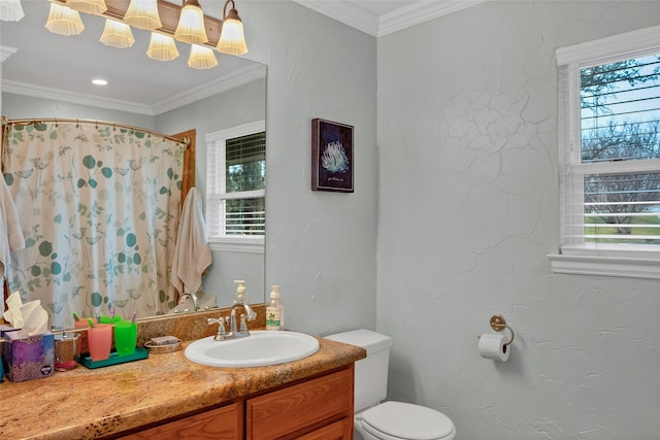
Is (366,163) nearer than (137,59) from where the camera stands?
No

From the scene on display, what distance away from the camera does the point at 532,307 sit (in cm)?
225

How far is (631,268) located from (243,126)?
1759 mm

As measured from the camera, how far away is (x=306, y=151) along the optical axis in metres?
2.48

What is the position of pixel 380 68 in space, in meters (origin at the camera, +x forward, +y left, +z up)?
(2.87, -0.30, 0.90)

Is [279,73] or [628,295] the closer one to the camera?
[628,295]

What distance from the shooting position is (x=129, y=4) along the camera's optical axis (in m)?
1.84

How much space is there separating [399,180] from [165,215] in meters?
1.34

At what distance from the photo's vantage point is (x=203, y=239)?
2082 millimetres

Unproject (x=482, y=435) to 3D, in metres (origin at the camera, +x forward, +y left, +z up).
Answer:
(2.42, -0.76, -1.07)

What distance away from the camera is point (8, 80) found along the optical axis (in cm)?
161

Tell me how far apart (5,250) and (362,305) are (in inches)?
69.4

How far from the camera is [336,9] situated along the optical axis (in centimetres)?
261

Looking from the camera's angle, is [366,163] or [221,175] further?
[366,163]

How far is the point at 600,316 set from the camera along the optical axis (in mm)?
2053

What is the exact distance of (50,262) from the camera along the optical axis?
1.67m

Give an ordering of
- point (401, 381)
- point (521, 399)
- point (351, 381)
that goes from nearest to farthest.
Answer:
point (351, 381) → point (521, 399) → point (401, 381)

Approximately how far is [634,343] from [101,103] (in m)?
2.30

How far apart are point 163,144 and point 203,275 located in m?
0.57

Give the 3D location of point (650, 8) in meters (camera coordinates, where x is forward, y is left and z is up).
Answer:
(1.94, -1.28, 0.85)

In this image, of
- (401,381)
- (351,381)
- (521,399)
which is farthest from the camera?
(401,381)

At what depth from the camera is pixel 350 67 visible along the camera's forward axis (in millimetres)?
2713

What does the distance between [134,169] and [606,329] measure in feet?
6.68
